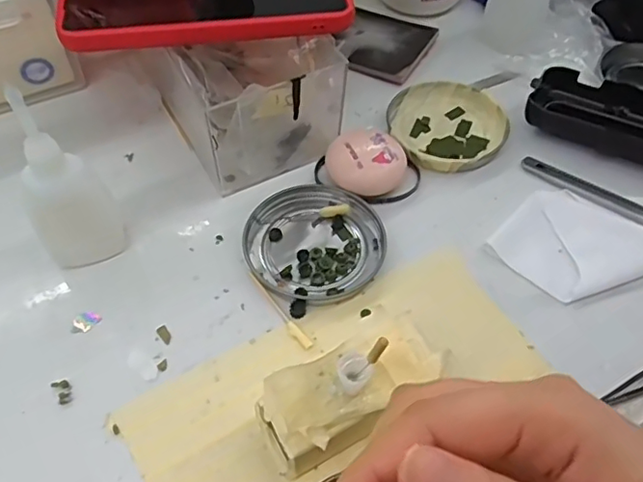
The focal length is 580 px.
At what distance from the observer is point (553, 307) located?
0.312 m

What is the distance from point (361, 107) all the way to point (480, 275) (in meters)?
0.152

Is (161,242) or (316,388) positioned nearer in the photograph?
(316,388)

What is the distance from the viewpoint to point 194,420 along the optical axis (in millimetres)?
274

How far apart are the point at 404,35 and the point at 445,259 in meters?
0.207

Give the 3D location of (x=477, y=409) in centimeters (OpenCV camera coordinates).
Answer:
(4.6, 4.9, 16.9)

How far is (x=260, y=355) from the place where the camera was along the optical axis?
29.5 cm

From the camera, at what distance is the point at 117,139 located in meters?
0.387

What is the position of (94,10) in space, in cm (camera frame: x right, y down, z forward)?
(-15.5, -15.8, 39.5)

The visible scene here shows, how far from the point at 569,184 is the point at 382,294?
5.74 inches

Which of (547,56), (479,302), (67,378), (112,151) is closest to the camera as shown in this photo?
(67,378)

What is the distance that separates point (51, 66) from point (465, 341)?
0.325 metres

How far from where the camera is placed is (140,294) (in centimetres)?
31.4

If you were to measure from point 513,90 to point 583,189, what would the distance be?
0.325 feet

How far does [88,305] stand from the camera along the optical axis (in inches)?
12.18

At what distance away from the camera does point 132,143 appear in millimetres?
385

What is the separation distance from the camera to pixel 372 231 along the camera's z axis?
338 millimetres

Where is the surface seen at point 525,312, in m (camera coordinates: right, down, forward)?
(0.110, 0.039, 0.311)

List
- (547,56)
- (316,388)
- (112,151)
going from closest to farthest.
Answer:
(316,388)
(112,151)
(547,56)

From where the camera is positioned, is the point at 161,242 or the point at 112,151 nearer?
the point at 161,242

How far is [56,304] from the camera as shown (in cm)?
31.1

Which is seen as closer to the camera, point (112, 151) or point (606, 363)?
point (606, 363)

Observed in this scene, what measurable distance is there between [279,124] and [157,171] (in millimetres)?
88
